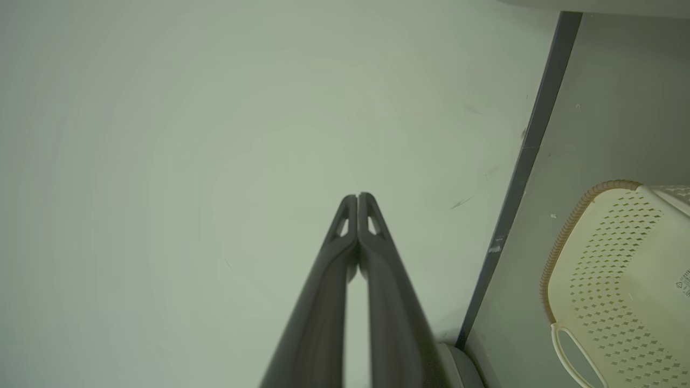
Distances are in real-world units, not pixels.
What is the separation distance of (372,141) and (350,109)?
8.8cm

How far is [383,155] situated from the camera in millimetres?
598

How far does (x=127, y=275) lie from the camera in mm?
655

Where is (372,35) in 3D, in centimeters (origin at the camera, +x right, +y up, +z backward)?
(4.7, 26.2, -44.8)

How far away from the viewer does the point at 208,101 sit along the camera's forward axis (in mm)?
472

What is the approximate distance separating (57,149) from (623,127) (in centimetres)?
97.4

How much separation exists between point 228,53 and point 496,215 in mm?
764

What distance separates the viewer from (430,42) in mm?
467

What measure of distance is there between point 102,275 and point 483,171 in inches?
38.38

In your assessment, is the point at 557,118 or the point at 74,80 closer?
the point at 74,80

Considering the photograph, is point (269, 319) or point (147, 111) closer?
point (147, 111)

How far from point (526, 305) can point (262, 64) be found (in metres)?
0.839

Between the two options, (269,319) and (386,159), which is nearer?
(386,159)

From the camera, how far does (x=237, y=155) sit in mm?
543

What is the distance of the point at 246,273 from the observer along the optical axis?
71.5 centimetres

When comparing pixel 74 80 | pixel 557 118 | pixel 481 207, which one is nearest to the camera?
pixel 74 80

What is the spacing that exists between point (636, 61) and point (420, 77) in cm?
31.7

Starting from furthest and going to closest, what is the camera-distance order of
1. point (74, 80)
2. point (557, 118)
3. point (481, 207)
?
point (481, 207)
point (557, 118)
point (74, 80)

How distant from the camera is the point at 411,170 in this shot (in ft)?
2.077

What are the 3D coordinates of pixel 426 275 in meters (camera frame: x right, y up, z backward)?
(0.238, -0.247, -0.786)

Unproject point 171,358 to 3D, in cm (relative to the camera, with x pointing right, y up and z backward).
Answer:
(-50.4, -48.5, -75.4)

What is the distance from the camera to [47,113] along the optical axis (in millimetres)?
433

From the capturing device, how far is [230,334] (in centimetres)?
78.8
